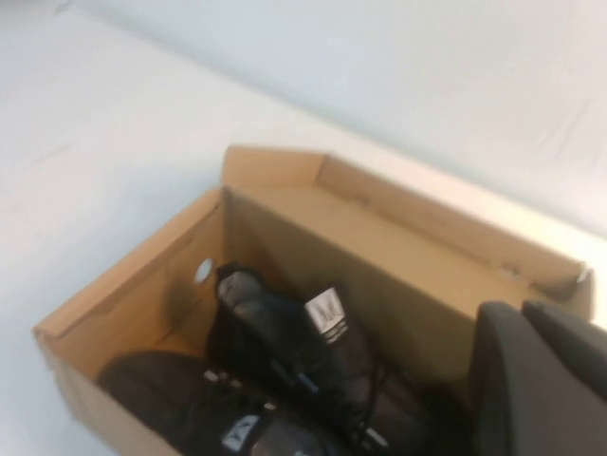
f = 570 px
whats closer to the camera the spot at pixel 461,294 or the spot at pixel 186,93
Answer:
spot at pixel 461,294
From the camera, how far is the spot at pixel 75,379, in millimeters? Digits only.
Answer:
418
Checking: how far is the spot at pixel 456,42 from my camera right now, in millimeters? Digits only.
Answer:
657
At what distance from the camera does the spot at pixel 400,417 appear, in millimeters? Digits only.
Answer:
450
Which is nearer to us in this shot, the spot at pixel 446,350 or the spot at pixel 472,64?
Answer:
spot at pixel 446,350
